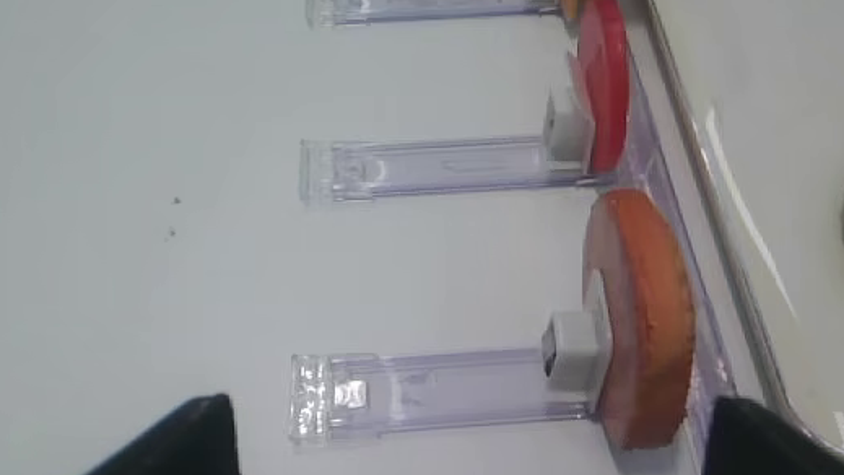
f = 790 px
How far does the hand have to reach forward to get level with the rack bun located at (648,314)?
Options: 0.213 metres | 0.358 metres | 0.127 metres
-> 0.127 metres
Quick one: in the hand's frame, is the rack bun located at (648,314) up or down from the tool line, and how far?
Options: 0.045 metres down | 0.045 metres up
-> 0.045 metres down
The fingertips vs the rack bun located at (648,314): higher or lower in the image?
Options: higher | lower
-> lower
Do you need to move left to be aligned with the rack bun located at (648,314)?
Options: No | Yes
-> No
